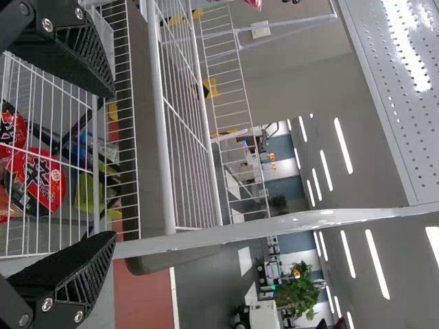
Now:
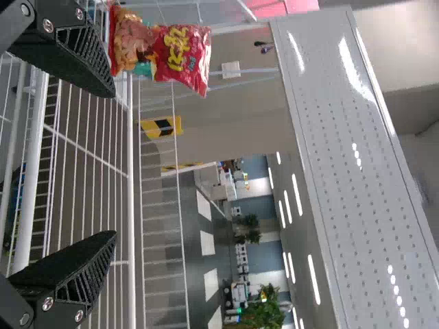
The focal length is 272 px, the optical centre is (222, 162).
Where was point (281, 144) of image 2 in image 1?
[313, 103]
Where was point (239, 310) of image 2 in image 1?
[273, 287]
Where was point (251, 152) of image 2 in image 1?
[283, 115]
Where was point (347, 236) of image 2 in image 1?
[408, 108]
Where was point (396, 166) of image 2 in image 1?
out of view
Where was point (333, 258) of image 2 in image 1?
[397, 128]
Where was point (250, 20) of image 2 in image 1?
out of view
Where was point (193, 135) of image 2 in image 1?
[228, 97]
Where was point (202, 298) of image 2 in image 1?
[237, 273]
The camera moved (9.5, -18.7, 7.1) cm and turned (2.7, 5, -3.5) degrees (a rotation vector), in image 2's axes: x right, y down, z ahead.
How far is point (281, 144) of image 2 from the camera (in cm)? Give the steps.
In image 1: (313, 103)
Lens distortion: small
Without the rotation = (313, 103) rotated by (-2.7, -5, 3.5) degrees = (290, 122)
Shift in y = 122 - 144 = -22 px
Pixels from centre = 122 - 162 = -40 px
Depth = (focal length * move down - pixels from centre * move ahead) / shift = (272 * (-18.7) - (-40) * 7.1) / (-22) = (-5086.4 - (-284)) / (-22) = -4802.4 / (-22) = 218.3 cm
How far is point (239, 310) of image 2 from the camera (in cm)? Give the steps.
In image 1: (273, 287)
Lens distortion: small
Without the rotation = (273, 287) rotated by (-2.7, -5, 3.5) degrees = (242, 304)
Shift in y = 304 - 310 = -6 px, too small to triangulate
Estimated depth ~ 822.1 cm
